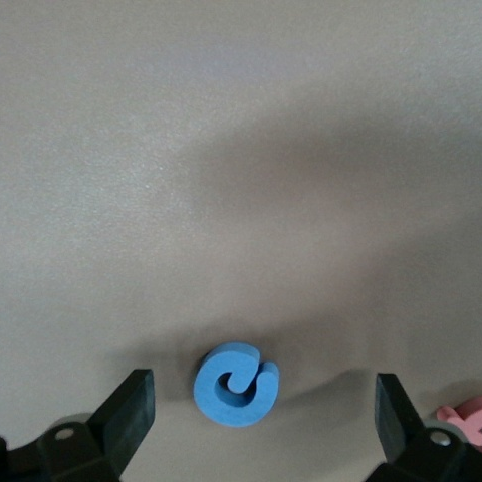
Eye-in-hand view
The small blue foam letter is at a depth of 14.9 cm.
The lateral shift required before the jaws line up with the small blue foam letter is 1.0 cm to the left.
